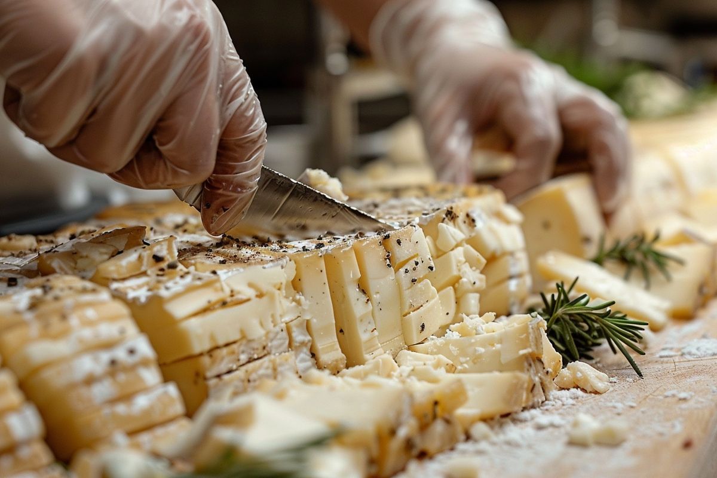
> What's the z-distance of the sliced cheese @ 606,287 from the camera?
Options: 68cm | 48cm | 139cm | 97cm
68cm
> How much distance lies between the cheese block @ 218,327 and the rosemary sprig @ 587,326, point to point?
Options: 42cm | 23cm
23cm
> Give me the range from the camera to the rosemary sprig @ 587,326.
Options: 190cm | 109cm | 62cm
62cm
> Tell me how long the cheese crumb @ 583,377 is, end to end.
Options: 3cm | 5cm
3cm
